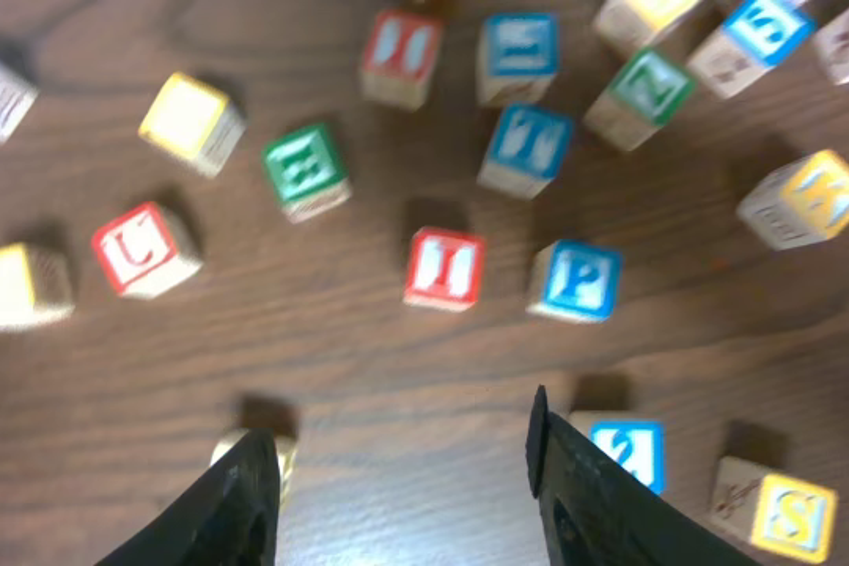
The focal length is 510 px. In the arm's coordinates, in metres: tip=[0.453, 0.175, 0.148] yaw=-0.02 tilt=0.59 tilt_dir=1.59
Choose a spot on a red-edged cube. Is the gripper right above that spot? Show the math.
Red-edged cube: pixel (447, 253)
Where the gripper would land: (403, 404)
Error right in the picture ≈ 0.020 m
Error up in the picture ≈ 0.066 m
Picture right, in the arm's axes = (cos(yaw), sin(yaw)) = (cos(-0.02), sin(-0.02)) = (1.000, -0.020)
Picture up, in the arm's axes = (-sin(yaw), cos(yaw)) = (0.020, 1.000)
Move = error right · picture right + error up · picture up = 0.020 · (1.000, -0.020) + 0.066 · (0.020, 1.000) = (0.021, 0.066) m
Goal = tip + move = (0.453, 0.175) + (0.021, 0.066) = (0.474, 0.241) m
Length of the move = √(0.021² + 0.066²) = 0.069 m
Lined up (within 0.02 m)? 0.069 ≥ 0.02, so no
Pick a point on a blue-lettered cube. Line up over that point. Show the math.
Blue-lettered cube: pixel (530, 142)
Where the gripper would land: (403, 404)
Error right in the picture ≈ 0.057 m
Error up in the picture ≈ 0.117 m
Picture right, in the arm's axes = (cos(yaw), sin(yaw)) = (cos(-0.02), sin(-0.02)) = (1.000, -0.020)
Picture up, in the arm's axes = (-sin(yaw), cos(yaw)) = (0.020, 1.000)
Move = error right · picture right + error up · picture up = 0.057 · (1.000, -0.020) + 0.117 · (0.020, 1.000) = (0.059, 0.116) m
Goal = tip + move = (0.453, 0.175) + (0.059, 0.116) = (0.512, 0.291) m
Length of the move = √(0.059² + 0.116²) = 0.130 m
Lined up to begin with (within 0.02 m)? 0.130 ≥ 0.02, so no
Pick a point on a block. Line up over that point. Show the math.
Block: pixel (813, 195)
Where the gripper would land: (403, 404)
Error right in the picture ≈ 0.181 m
Error up in the picture ≈ 0.094 m
Picture right, in the arm's axes = (cos(yaw), sin(yaw)) = (cos(-0.02), sin(-0.02)) = (1.000, -0.020)
Picture up, in the arm's axes = (-sin(yaw), cos(yaw)) = (0.020, 1.000)
Move = error right · picture right + error up · picture up = 0.181 · (1.000, -0.020) + 0.094 · (0.020, 1.000) = (0.183, 0.090) m
Goal = tip + move = (0.453, 0.175) + (0.183, 0.090) = (0.636, 0.265) m
Length of the move = √(0.183² + 0.090²) = 0.204 m
Lined up to begin with (within 0.02 m)? 0.204 ≥ 0.02, so no
